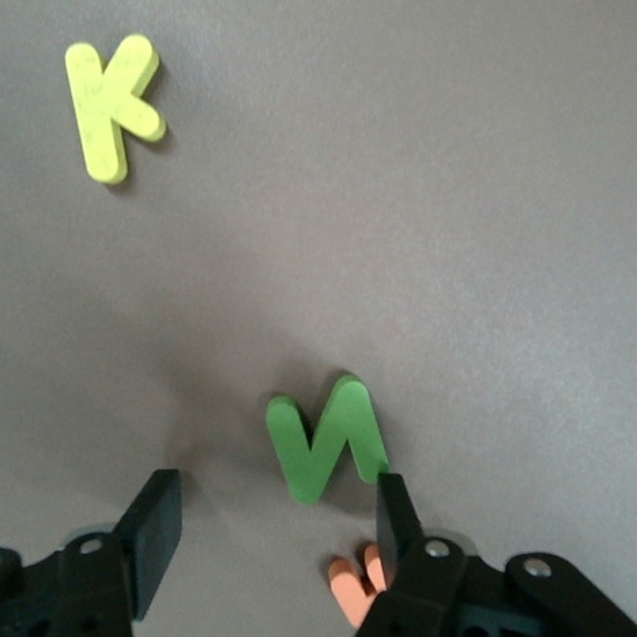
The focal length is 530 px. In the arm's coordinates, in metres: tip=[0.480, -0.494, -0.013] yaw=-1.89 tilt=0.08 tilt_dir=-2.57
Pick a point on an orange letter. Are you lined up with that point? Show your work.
Orange letter: at (353, 588)
Going straight down, the gripper lands at: (276, 515)
Gap right in the picture ≈ 0.022 m
Gap up in the picture ≈ -0.018 m
Picture right, in the arm's axes = (cos(yaw), sin(yaw)) = (cos(-1.89), sin(-1.89)) = (-0.314, -0.949)
Picture up, in the arm's axes = (-sin(yaw), cos(yaw)) = (0.949, -0.314)
Move = gap right · picture right + gap up · picture up = 0.022 · (-0.314, -0.949) + (-0.018) · (0.949, -0.314) = (-0.024, -0.015) m
Goal = tip + move = (0.480, -0.494) + (-0.024, -0.015) = (0.456, -0.509) m
Distance to move = √((-0.024)² + (-0.015)²) = 0.028 m
Lined up (within 0.02 m)? 0.028 ≥ 0.02, so no
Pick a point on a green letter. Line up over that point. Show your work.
Green letter: at (327, 440)
Going straight down, the gripper lands at: (276, 515)
Gap right in the picture ≈ 0.015 m
Gap up in the picture ≈ 0.029 m
Picture right, in the arm's axes = (cos(yaw), sin(yaw)) = (cos(-1.89), sin(-1.89)) = (-0.314, -0.949)
Picture up, in the arm's axes = (-sin(yaw), cos(yaw)) = (0.949, -0.314)
Move = gap right · picture right + gap up · picture up = 0.015 · (-0.314, -0.949) + 0.029 · (0.949, -0.314) = (0.023, -0.023) m
Goal = tip + move = (0.480, -0.494) + (0.023, -0.023) = (0.503, -0.517) m
Distance to move = √(0.023² + (-0.023)²) = 0.033 m
Lined up before the move (within 0.02 m)? 0.033 ≥ 0.02, so no
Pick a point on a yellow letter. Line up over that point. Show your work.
Yellow letter: at (112, 108)
Going straight down, the gripper lands at: (276, 515)
Gap right in the picture ≈ -0.039 m
Gap up in the picture ≈ 0.119 m
Picture right, in the arm's axes = (cos(yaw), sin(yaw)) = (cos(-1.89), sin(-1.89)) = (-0.314, -0.949)
Picture up, in the arm's axes = (-sin(yaw), cos(yaw)) = (0.949, -0.314)
Move = gap right · picture right + gap up · picture up = -0.039 · (-0.314, -0.949) + 0.119 · (0.949, -0.314) = (0.125, 0.000) m
Goal = tip + move = (0.480, -0.494) + (0.125, 0.000) = (0.605, -0.494) m
Distance to move = √(0.125² + 0.000²) = 0.125 m
Lined up before the move (within 0.02 m)? 0.125 ≥ 0.02, so no
